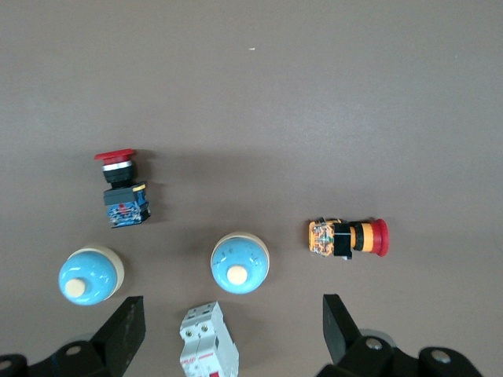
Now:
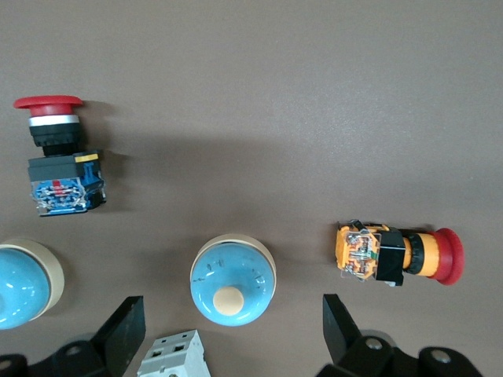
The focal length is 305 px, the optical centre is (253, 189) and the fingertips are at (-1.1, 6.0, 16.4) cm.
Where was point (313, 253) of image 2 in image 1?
[293, 241]
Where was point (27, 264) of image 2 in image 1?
[101, 260]
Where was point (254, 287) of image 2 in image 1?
[253, 265]
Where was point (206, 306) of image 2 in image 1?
[222, 280]
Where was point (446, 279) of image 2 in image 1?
[379, 252]
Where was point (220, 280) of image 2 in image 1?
[231, 262]
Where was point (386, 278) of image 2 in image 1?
[340, 254]
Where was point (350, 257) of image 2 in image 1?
[315, 241]
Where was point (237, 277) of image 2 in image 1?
[242, 260]
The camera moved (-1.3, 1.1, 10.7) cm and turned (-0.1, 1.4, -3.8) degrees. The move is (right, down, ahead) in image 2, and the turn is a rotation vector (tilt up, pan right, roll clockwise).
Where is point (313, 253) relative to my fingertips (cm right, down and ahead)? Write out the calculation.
Same point in image 1: (293, 241)
Lens distortion: small
With the camera's turn undone = (293, 241) rotated by (0.1, -1.4, 3.8) degrees = (282, 243)
Parallax in x = 282 − 313 = -31 px
Pixels from centre = 282 − 253 = 29 px
Depth = (focal length × move right − pixels from centre × move ahead) / parallax = (305 × (-1.3) − 29 × 10.7) / (-31) = (-396.5 − 310.3) / (-31) = -706.8 / (-31) = 22.8 cm
Right of the camera = (x − centre x) × depth / focal length = (313 − 253) × 22.8 / 305 = 4.5 cm
Down from the camera = (y − centre y) × depth / focal length = (253 − 189) × 22.8 / 305 = 4.8 cm
Offset = (right, down, depth) − fingertips = (4.5, 4.8, 22.8) − (-1.1, 6.0, 16.4) = (5.6, -1.2, 6.4) cm
Between the fingers? no
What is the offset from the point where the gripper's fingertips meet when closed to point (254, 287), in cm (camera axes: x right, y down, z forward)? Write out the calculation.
Same point in image 1: (253, 265)
Lens distortion: small
With the camera's turn undone = (253, 265) rotated by (0.1, -1.4, 3.8) degrees = (241, 264)
Parallax in y = 264 − 287 = -23 px
Pixels from centre = 264 − 189 = 75 px
Depth = (focal length × move down − pixels from centre × move ahead) / parallax = (305 × 1.1 − 75 × 10.7) / (-23) = (335.5 − 802.5) / (-23) = -467 / (-23) = 20.3 cm
Right of the camera = (x − centre x) × depth / focal length = (254 − 253) × 20.3 / 305 = 0.1 cm
Down from the camera = (y − centre y) × depth / focal length = (287 − 189) × 20.3 / 305 = 6.5 cm
Offset = (right, down, depth) − fingertips = (0.1, 6.5, 20.3) − (-1.1, 6.0, 16.4) = (1.2, 0.5, 3.9) cm
Between the fingers? no
